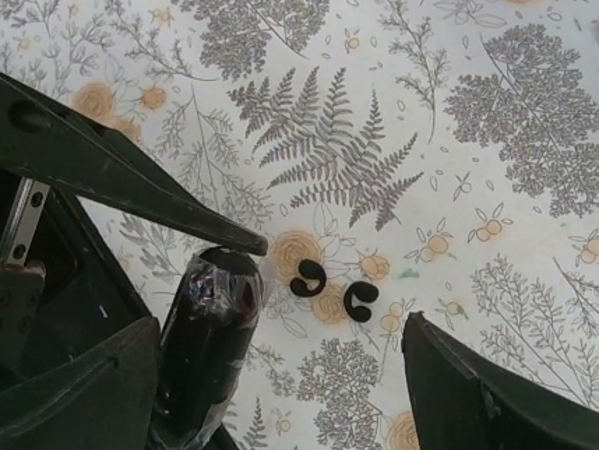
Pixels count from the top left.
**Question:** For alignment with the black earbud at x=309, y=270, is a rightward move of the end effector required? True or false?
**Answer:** True.

